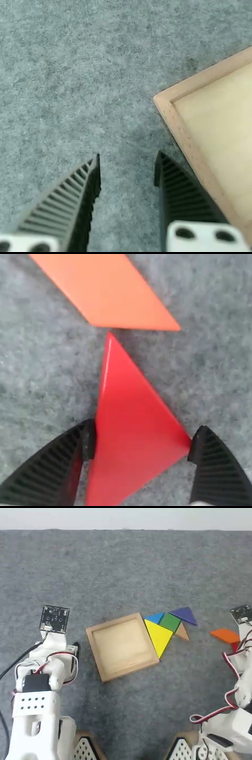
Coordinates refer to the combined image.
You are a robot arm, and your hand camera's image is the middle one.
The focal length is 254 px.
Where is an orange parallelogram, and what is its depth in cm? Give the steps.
Location: (106, 289)
Endpoints: (80, 312), (132, 265)
Size in the image = sqrt((132 - 80)**2 + (312 - 265)**2) = 70 px
Real size ~ 2.5 cm
Depth = focal length * real size / size in the image = 254 * 2.5 / 70 = 9.1 cm
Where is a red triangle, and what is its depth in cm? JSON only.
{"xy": [131, 422], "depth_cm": 11.2}
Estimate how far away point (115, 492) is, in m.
0.12
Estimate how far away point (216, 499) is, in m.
0.08
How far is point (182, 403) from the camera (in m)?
0.12
